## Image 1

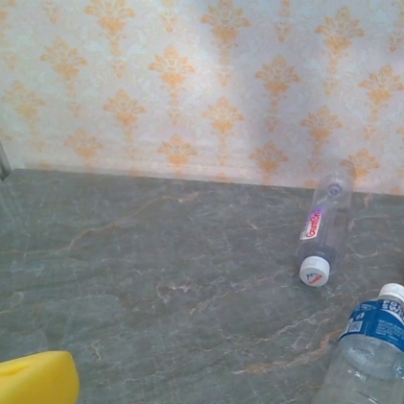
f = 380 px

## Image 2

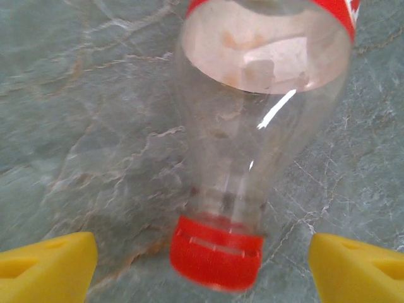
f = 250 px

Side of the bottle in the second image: right.
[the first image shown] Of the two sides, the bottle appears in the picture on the right.
